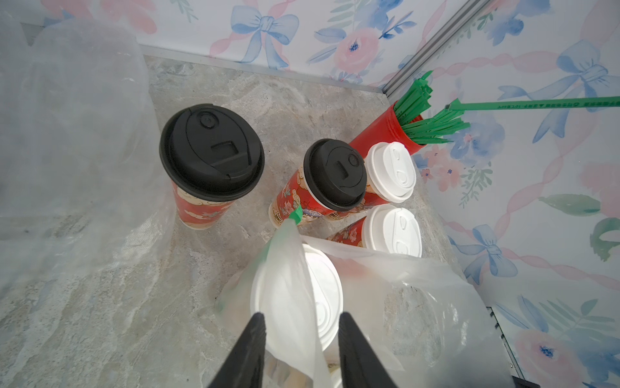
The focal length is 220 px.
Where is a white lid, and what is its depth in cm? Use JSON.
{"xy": [390, 228], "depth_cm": 25.7}
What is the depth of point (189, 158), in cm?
16.9
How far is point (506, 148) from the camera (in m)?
0.56
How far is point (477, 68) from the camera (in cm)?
58.3
